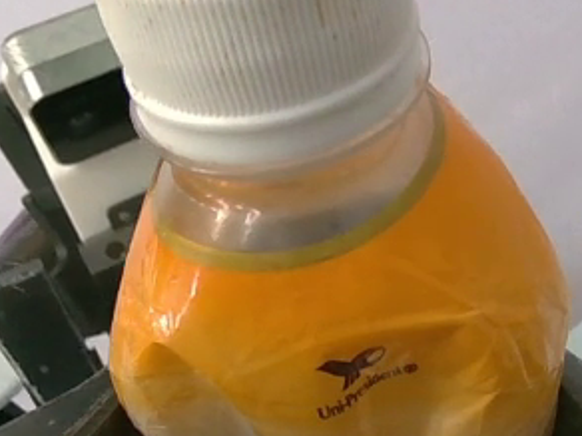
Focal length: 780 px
Q1. When you look at this photo, can you tell me which of the two, the surface at (573, 405) or the surface at (114, 138), is positioned farther away from the camera that took it?
A1. the surface at (114, 138)

Q2. What's the range from the camera to the surface at (317, 110)? (Unit: centimeters) No need to be exact.
A2. around 7cm

Q3. Which of the surface at (94, 142) or the surface at (50, 407) is the shorter distance from the camera?
A3. the surface at (50, 407)

Q4. Estimate the camera's range to the surface at (483, 188). (Unit: centimeters) No need to be exact.
A4. around 9cm

Q5. Please determine how far apart the surface at (317, 110) and the surface at (114, 138) are. (Unit: centimeters) No need to be exact.
A5. around 18cm

